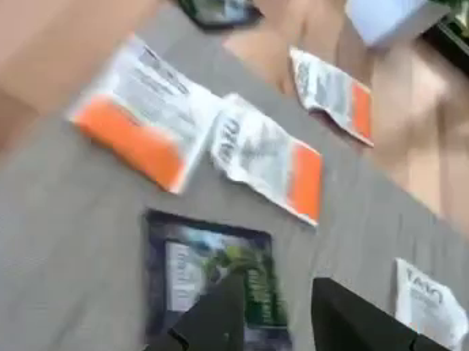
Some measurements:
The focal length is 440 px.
Direction check: does moving the black sachet @ (x=203, y=263) to the white pot @ (x=393, y=2) mean going left or right in the image?
Right.
Does the black sachet @ (x=203, y=263) need to move down or up in the image so that it reaches the white pot @ (x=393, y=2)?
Up.
would the black sachet @ (x=203, y=263) travel farther from the camera or closer to it on its way to the white pot @ (x=393, y=2)?
Farther.
